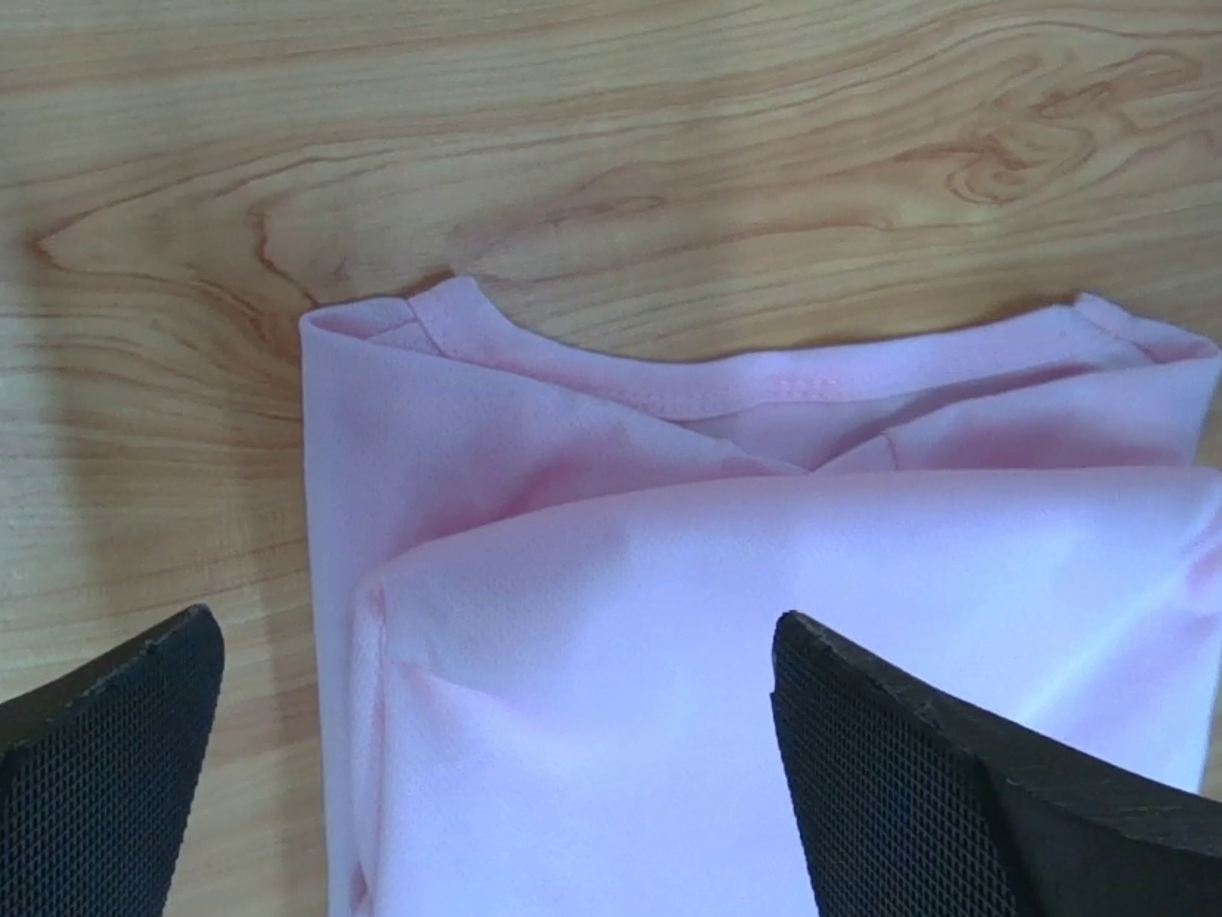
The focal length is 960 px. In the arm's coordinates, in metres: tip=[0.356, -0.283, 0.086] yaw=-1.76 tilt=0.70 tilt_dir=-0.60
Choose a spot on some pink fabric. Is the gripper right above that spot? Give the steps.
Pink fabric: at (586, 508)
Spot straight below the gripper: (450, 587)
Error right in the picture ~ 0.029 m
Error up in the picture ~ 0.011 m
Picture right, in the arm's axes = (cos(yaw), sin(yaw)) = (cos(-1.76), sin(-1.76)) = (-0.188, -0.982)
Picture up, in the arm's axes = (-sin(yaw), cos(yaw)) = (0.982, -0.188)
Move = error right * picture right + error up * picture up = 0.029 * (-0.188, -0.982) + 0.011 * (0.982, -0.188) = (0.005, -0.031) m
Target = tip + move = (0.356, -0.283) + (0.005, -0.031) = (0.361, -0.314) m
Length of the move = sqrt(0.005**2 + (-0.031)**2) = 0.031 m
Lined up (within 0.02 m)? 0.031 >= 0.02, so no
